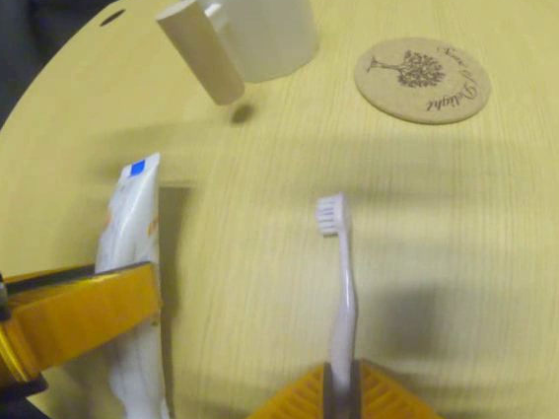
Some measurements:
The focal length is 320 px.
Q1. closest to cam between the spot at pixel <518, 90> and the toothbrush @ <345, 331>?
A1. the toothbrush @ <345, 331>

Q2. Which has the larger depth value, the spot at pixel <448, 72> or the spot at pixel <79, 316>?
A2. the spot at pixel <448, 72>

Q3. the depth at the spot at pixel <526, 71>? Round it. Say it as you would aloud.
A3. seventeen centimetres

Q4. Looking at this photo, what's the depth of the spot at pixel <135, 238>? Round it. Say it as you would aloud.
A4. fifteen centimetres

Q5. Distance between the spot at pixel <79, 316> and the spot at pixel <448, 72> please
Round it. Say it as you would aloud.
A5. twenty-seven centimetres

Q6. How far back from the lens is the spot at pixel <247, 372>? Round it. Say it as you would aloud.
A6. fifteen centimetres

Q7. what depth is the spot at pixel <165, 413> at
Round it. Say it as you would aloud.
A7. fourteen centimetres

